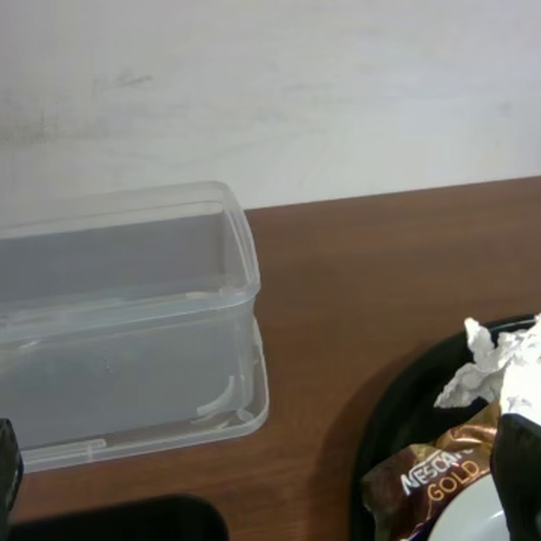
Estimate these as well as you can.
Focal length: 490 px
| fingertip offset to the wrapper at (426, 474) | 8 centimetres right, 13 centimetres down, 11 centimetres forward |
